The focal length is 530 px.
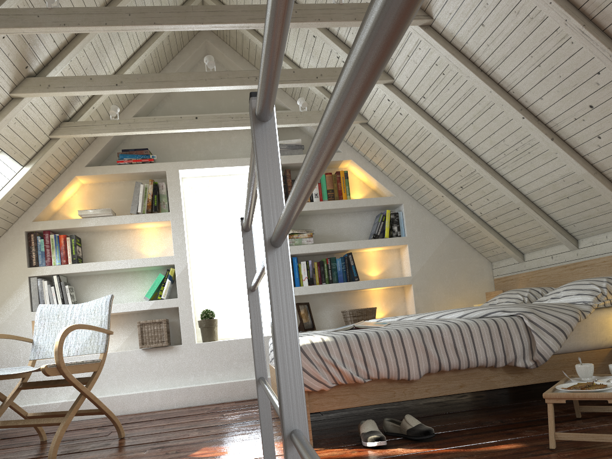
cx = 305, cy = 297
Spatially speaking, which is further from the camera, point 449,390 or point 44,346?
point 44,346

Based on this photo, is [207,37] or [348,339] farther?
[207,37]

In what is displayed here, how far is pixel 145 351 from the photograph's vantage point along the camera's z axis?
387 cm

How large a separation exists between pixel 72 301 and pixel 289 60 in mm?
2335

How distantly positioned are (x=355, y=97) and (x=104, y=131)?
11.7 ft

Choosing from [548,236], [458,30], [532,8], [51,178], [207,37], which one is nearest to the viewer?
[532,8]

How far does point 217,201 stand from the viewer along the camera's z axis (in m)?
4.38

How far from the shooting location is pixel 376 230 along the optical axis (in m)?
4.21

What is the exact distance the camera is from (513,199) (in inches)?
127

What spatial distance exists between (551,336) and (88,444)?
7.64 feet

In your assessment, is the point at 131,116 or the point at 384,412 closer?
the point at 384,412

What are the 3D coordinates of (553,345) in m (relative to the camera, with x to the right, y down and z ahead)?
(1.04, 0.20, 2.22)

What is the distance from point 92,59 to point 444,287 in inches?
116

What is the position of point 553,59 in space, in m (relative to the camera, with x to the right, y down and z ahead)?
(1.05, -1.01, 2.23)

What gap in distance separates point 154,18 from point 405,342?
5.83ft

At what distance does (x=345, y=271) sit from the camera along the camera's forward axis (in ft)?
13.6

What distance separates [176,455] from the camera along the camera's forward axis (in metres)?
2.30

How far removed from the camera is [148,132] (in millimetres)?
3468

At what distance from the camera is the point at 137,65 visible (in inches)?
141

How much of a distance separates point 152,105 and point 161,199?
2.58 ft

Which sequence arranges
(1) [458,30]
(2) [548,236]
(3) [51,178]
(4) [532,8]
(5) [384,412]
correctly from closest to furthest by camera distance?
(4) [532,8] < (1) [458,30] < (5) [384,412] < (2) [548,236] < (3) [51,178]

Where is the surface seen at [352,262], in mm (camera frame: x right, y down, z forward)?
(367, -284, 4169)

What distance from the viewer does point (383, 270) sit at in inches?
172
